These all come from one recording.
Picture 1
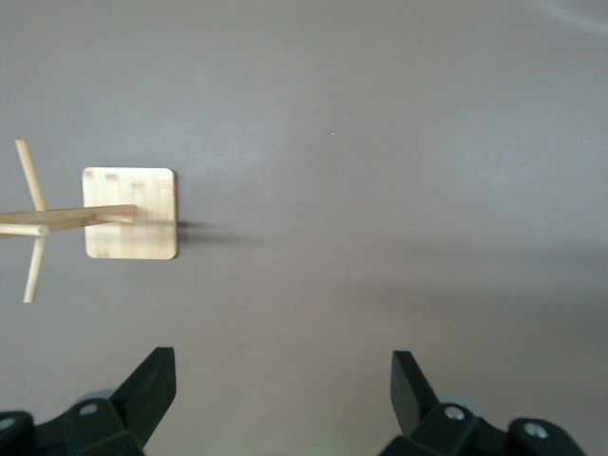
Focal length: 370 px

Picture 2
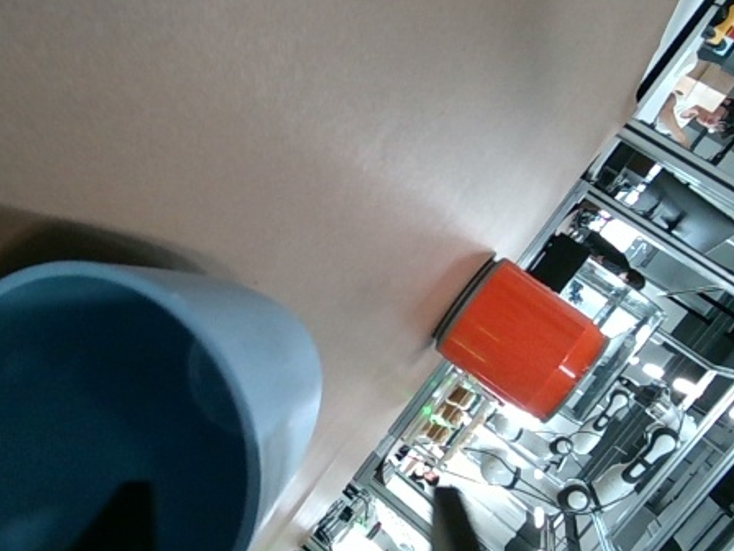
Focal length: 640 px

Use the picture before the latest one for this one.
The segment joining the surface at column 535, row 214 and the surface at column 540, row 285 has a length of 5 inches.
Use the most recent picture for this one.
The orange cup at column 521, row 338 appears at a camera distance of 36 inches.
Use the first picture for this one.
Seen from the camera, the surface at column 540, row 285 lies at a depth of 26 inches.
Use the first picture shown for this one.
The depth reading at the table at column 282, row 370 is 27 inches.
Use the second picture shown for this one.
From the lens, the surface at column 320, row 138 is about 9 inches away.
